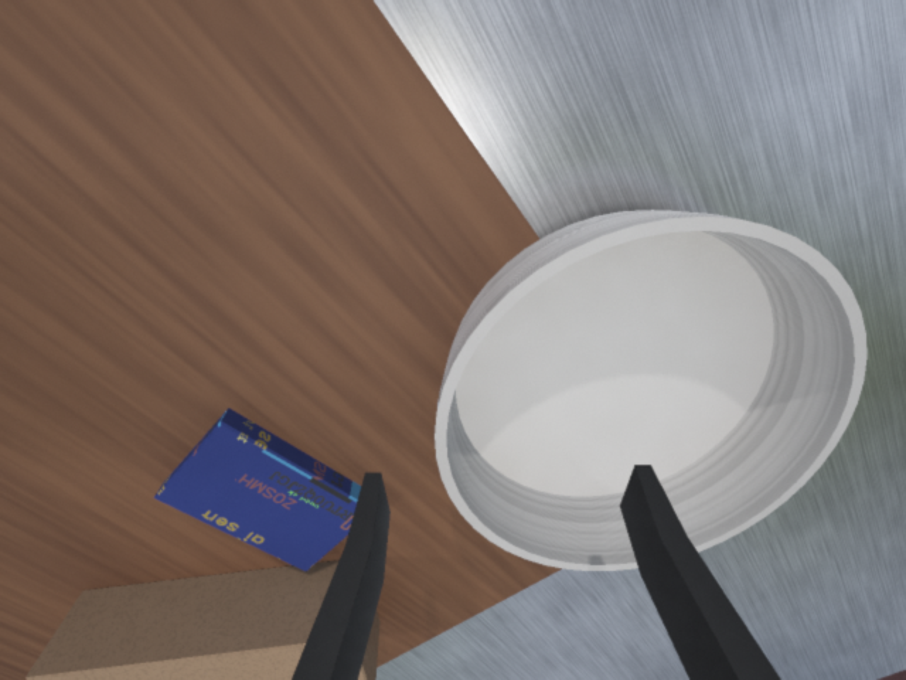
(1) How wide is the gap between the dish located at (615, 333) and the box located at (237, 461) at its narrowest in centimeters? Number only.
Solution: 4.2
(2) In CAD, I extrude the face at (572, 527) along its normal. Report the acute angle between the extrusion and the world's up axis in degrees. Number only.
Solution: 80
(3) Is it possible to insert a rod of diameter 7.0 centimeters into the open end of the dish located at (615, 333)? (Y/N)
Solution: Y
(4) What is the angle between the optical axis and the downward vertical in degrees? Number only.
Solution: 28
